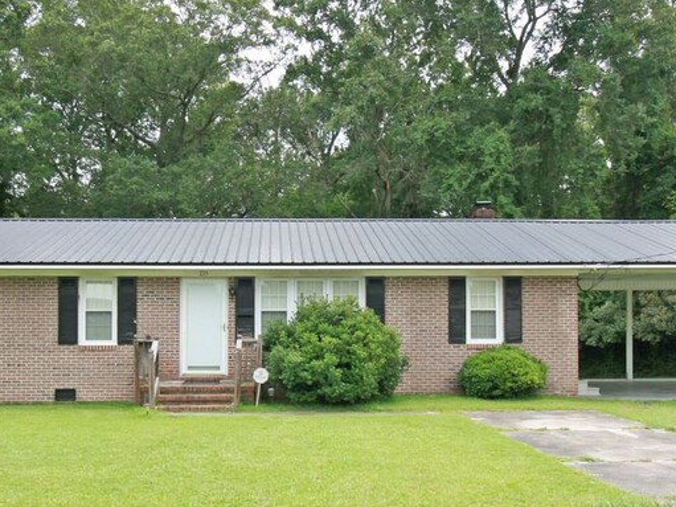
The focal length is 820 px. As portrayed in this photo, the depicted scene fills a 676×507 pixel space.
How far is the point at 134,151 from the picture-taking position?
31.7 metres

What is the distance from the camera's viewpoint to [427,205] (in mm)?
31219

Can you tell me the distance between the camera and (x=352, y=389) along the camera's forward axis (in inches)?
552

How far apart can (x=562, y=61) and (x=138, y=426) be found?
83.1 feet

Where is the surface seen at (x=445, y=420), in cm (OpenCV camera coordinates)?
(159, 250, 1209)

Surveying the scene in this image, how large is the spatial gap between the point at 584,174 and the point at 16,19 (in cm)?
2116

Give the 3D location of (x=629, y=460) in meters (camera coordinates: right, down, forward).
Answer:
(3.03, 2.17, 8.51)

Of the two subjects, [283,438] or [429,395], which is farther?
[429,395]

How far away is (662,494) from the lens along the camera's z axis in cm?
654

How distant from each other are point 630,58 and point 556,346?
17780mm

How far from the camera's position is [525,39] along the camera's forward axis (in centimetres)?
3262

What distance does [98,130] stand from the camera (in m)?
31.7

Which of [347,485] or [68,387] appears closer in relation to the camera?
[347,485]

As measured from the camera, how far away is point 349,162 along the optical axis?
1236 inches

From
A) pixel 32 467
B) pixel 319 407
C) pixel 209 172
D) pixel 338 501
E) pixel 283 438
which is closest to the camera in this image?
pixel 338 501

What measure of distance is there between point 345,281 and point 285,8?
19654 mm

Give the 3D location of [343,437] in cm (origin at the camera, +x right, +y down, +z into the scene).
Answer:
(6, 228, 994)

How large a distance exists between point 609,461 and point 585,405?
6.79 meters

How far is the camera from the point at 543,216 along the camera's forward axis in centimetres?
3276

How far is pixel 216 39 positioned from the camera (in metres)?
32.0

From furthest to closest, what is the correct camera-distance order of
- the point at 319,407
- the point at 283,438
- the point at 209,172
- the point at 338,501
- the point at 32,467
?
the point at 209,172
the point at 319,407
the point at 283,438
the point at 32,467
the point at 338,501

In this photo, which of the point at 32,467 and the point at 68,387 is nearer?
the point at 32,467

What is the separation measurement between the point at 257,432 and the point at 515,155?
22.3 meters
